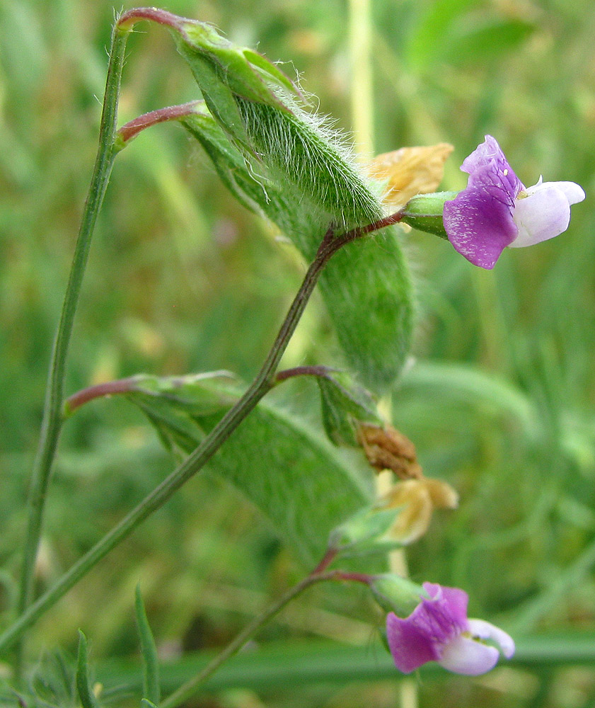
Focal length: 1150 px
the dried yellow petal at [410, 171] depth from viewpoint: 10.9 centimeters
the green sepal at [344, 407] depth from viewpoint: 10.9 centimeters
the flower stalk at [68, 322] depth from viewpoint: 10.1 centimeters
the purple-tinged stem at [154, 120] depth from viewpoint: 9.8 centimeters
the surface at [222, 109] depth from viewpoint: 9.4 centimeters
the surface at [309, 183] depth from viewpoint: 9.6 centimeters
